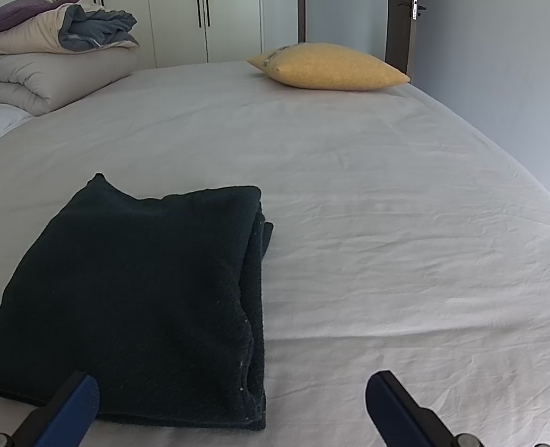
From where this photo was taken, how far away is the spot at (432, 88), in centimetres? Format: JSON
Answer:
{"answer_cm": 200.7}
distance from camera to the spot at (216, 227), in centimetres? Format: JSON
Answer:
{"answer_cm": 27.5}
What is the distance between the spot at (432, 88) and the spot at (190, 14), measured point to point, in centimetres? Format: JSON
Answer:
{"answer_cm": 172.8}
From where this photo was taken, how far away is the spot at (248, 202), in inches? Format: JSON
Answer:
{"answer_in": 11.8}
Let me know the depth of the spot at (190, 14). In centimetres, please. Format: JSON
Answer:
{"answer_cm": 189.5}
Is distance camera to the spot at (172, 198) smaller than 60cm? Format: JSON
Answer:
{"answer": true}
